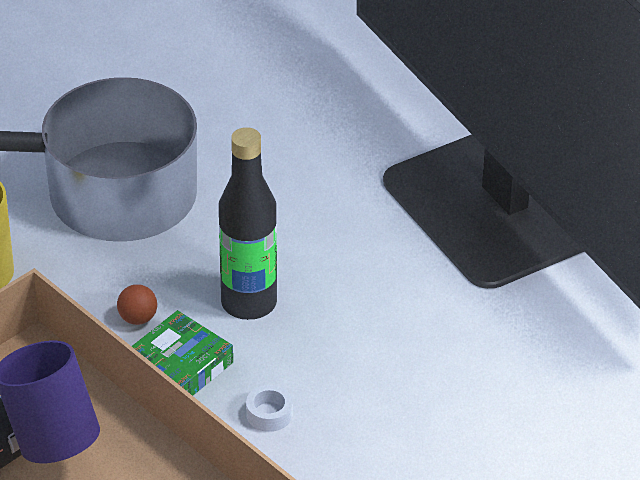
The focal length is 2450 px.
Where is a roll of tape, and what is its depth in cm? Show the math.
Location: (269, 419)
Opposite edges: (246, 408), (292, 408)
Apparent span = 292 - 246 = 46 px
True span ≈ 4.7 cm
Distance from the camera = focal length × true span / apparent span = 2450 × 4.7 / 46 = 250.3 cm
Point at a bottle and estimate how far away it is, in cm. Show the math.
Location: (247, 233)
Opposite edges: (219, 224), (276, 222)
Apparent span = √((276 - 219)² + (224 - 222)²) = 57 px
True span ≈ 5.9 cm
Distance from the camera = focal length × true span / apparent span = 2450 × 5.9 / 57 = 253.6 cm
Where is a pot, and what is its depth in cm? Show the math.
Location: (117, 146)
Opposite edges: (72, 89), (157, 234)
Apparent span = √((157 - 72)² + (234 - 89)²) = 168 px
True span ≈ 19.2 cm
Distance from the camera = focal length × true span / apparent span = 2450 × 19.2 / 168 = 280.0 cm
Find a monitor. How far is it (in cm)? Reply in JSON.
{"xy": [526, 132], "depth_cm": 258.6}
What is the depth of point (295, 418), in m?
2.50
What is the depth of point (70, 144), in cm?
277.0
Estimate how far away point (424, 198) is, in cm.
273.1
